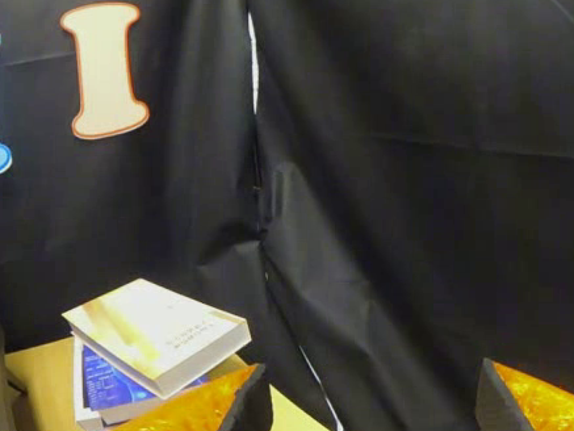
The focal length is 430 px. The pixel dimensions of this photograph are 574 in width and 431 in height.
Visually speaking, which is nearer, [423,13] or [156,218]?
[423,13]

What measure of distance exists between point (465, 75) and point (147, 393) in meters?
0.61

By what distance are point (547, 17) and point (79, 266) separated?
2.865 feet

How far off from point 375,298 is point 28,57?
85.5cm

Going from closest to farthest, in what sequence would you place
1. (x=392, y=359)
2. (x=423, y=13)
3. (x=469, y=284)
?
(x=423, y=13) → (x=469, y=284) → (x=392, y=359)

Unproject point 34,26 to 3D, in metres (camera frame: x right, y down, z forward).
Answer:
(-0.490, -0.372, 0.602)

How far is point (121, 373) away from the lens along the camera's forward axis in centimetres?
49.8

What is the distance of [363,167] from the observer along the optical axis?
0.70m

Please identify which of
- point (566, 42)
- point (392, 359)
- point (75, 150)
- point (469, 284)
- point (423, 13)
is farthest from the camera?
point (392, 359)

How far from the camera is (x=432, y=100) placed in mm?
536

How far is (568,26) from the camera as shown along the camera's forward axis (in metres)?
0.35

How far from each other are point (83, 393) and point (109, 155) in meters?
0.48

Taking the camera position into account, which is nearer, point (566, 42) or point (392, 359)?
point (566, 42)

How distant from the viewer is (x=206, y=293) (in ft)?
3.08

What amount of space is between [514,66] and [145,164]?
0.69 m

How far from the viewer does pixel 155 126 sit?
81.8 centimetres

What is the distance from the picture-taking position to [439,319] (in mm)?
683

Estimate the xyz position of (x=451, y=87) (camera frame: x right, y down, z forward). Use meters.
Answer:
(0.214, -0.195, 0.506)

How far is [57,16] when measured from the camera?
2.055 feet

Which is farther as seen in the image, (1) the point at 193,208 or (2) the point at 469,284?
(1) the point at 193,208

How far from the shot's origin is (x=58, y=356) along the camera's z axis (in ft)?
2.09

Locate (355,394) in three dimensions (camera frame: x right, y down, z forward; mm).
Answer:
(143, 484, 909)

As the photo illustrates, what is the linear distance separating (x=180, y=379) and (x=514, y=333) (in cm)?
48.7
